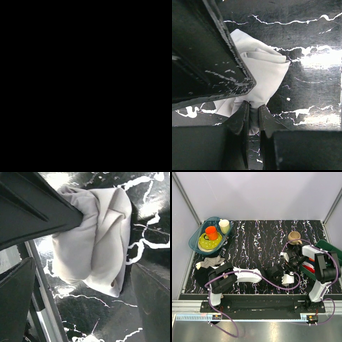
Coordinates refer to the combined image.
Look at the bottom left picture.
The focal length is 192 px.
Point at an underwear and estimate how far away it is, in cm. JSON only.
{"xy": [96, 238], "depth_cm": 17.7}
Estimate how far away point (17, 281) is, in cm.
10.9
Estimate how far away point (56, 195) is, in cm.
15.2
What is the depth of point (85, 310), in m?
0.223
